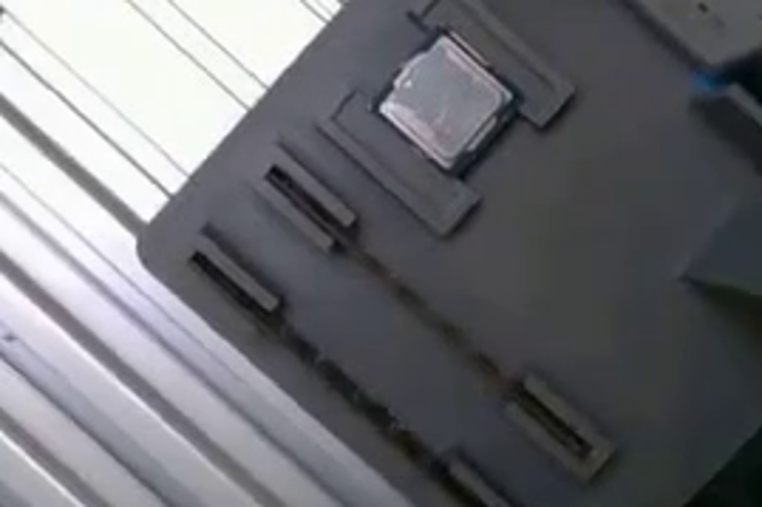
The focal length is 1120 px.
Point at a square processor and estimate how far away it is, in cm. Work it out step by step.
Pixel: (446, 103)
Edge pixels: (405, 64), (488, 141)
Apparent size = √((488 − 405)² + (141 − 64)²) = 113 px
Actual size ≈ 3.6 cm
Depth = focal length × actual size ÷ apparent size = 1120 × 3.6 ÷ 113 = 35.7 cm
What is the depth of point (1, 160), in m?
0.38
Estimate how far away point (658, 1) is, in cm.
34.5
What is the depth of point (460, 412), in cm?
37.0
